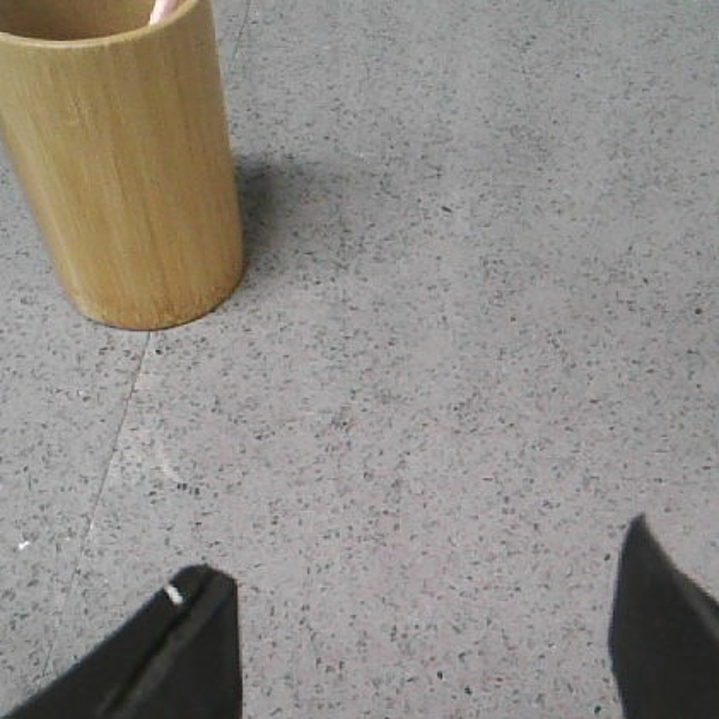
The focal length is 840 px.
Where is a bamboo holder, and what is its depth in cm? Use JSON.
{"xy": [111, 163], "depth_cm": 28.6}
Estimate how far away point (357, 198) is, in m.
0.411
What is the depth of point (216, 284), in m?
0.355
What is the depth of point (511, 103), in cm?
46.2
